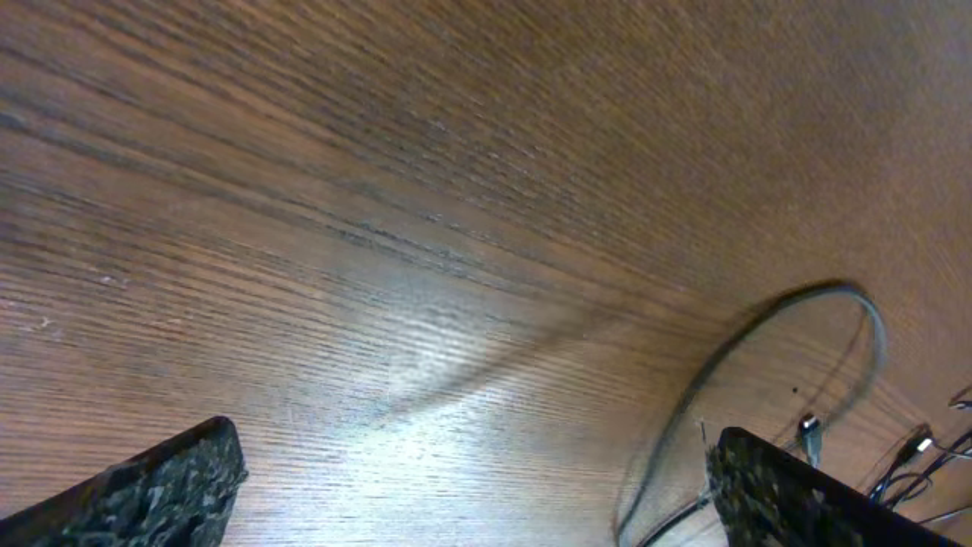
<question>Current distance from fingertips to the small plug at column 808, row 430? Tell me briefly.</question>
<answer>About 30.1cm.</answer>
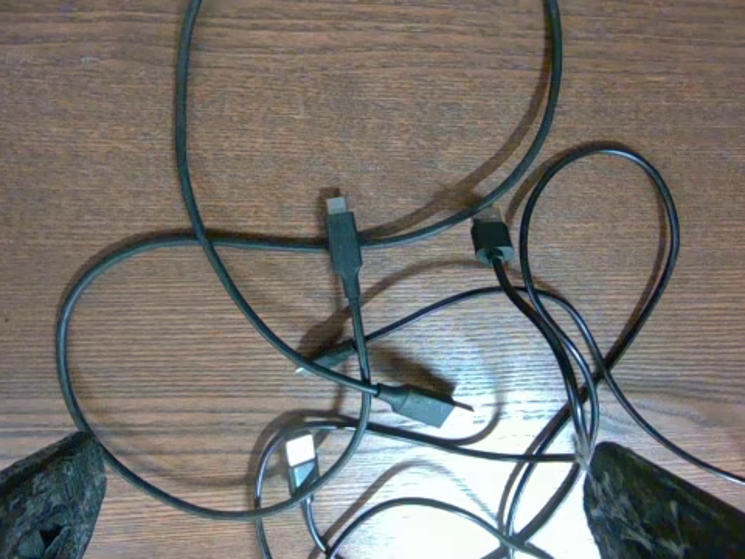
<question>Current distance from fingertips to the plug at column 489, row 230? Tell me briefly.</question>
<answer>About 13.6cm.</answer>
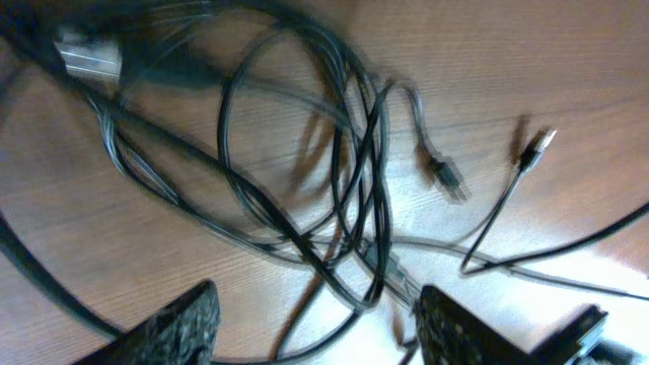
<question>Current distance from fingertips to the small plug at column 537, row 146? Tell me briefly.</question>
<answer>About 23.7cm.</answer>
